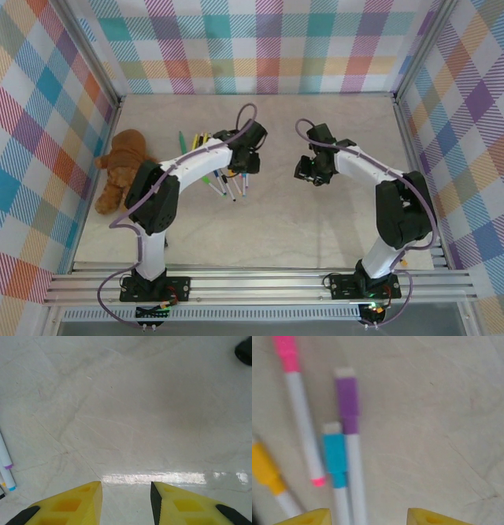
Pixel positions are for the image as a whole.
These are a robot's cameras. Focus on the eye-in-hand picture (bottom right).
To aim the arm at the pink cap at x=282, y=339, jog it 50 mm left and 60 mm up.
